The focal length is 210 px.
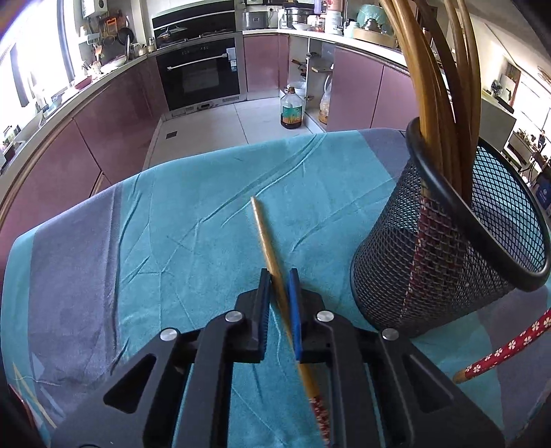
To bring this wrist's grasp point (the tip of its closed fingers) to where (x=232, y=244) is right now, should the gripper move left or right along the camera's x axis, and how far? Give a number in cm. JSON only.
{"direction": "left", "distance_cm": 3.3}

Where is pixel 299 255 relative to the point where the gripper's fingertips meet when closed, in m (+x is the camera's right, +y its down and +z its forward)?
(0.016, -0.011, 0.016)

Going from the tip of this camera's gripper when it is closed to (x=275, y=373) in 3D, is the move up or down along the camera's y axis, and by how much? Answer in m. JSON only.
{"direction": "down", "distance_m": 0.053}

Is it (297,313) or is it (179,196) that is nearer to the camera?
(297,313)

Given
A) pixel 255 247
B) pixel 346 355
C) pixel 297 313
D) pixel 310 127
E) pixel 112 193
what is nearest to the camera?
pixel 346 355

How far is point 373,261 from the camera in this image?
10.5 centimetres

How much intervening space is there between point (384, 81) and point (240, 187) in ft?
2.746

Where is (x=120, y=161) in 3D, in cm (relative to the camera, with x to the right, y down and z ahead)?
(-84.6, -32.8, 87.4)

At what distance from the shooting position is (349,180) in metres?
0.189

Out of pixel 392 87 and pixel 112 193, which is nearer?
pixel 112 193

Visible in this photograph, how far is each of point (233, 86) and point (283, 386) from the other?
225.5 cm

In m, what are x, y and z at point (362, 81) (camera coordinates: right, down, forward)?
(0.391, -0.647, 0.758)

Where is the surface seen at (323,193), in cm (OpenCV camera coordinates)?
(4.0, -2.5, 18.0)

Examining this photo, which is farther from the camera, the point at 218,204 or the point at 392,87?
the point at 392,87

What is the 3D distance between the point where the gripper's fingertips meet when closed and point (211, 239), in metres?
0.058

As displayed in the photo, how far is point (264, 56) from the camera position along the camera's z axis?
5.154 ft

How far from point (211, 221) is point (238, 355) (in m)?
0.116

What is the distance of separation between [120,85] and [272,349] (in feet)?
5.026

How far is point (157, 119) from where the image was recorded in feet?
5.296

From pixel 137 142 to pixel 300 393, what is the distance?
1.561m

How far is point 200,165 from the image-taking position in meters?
0.192

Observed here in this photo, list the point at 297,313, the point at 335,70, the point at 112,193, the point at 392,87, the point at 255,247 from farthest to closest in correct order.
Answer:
the point at 335,70, the point at 392,87, the point at 112,193, the point at 255,247, the point at 297,313

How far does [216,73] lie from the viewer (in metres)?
1.599

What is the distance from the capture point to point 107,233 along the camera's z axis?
15.1 centimetres

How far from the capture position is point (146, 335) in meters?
0.108

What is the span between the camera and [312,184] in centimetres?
18.5

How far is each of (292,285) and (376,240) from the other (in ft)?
0.163
